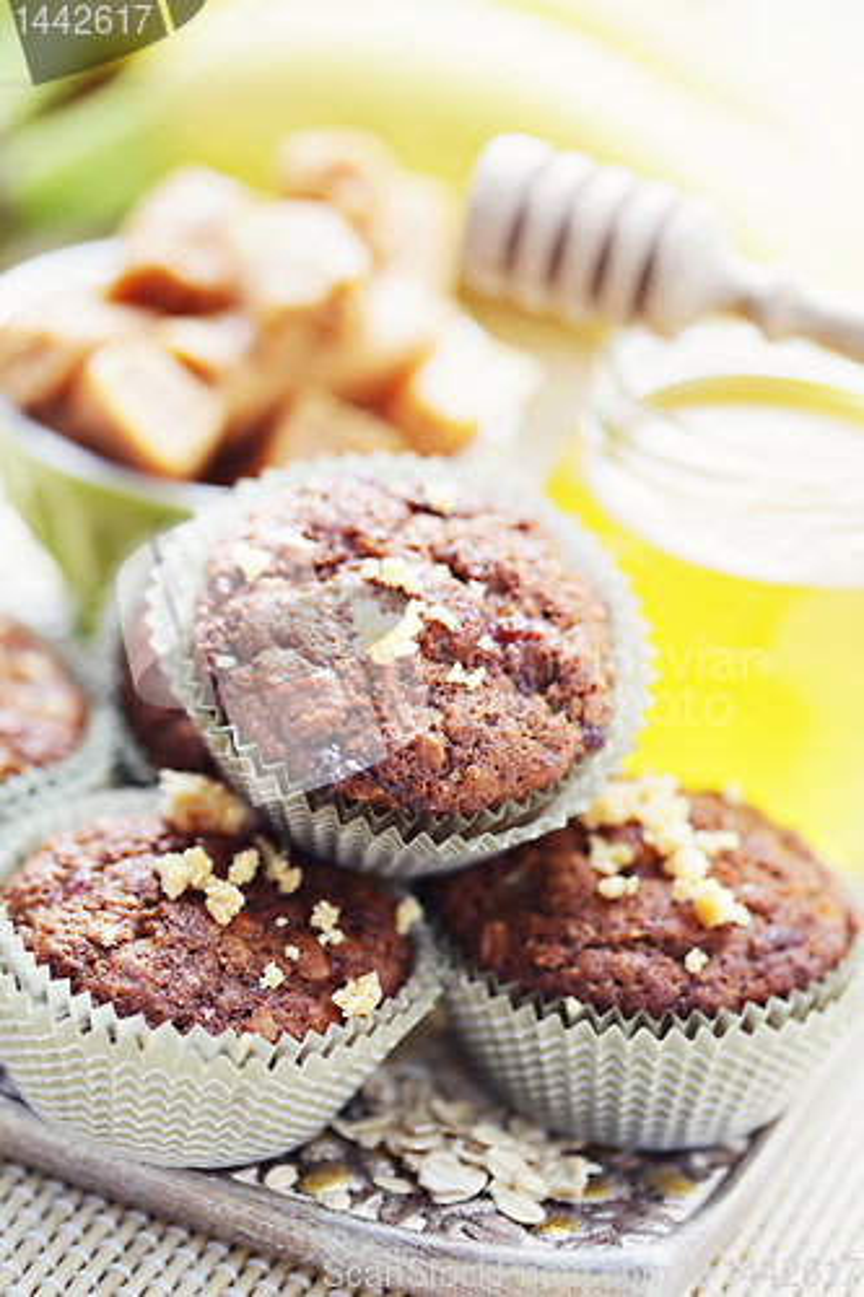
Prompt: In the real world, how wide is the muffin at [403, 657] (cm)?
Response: About 7.1 cm

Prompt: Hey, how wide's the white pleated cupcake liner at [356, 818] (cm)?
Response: About 7.1 cm

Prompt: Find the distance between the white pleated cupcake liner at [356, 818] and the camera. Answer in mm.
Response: About 265 mm

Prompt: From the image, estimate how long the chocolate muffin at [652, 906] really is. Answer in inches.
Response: About 2.5 in

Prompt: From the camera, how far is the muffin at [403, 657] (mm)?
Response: About 262 mm

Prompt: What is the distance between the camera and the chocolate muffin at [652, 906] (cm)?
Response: About 28.9 cm

